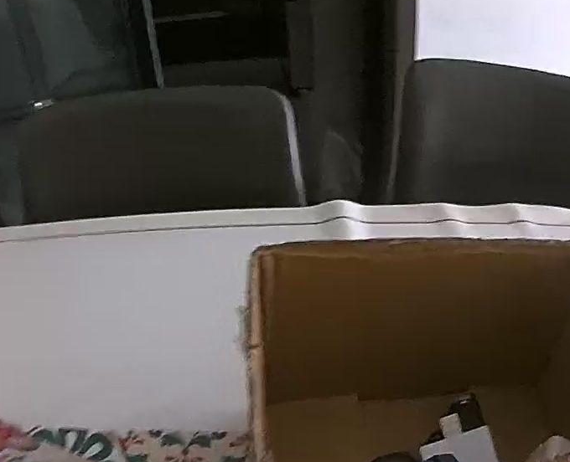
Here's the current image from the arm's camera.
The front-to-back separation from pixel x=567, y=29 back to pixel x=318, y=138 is 0.45 metres.
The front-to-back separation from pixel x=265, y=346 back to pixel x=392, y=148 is 1.19 metres.
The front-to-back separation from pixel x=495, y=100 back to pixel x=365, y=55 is 0.82 metres.
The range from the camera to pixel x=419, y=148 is 0.77 metres.
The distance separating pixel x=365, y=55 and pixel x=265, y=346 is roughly 1.41 metres.
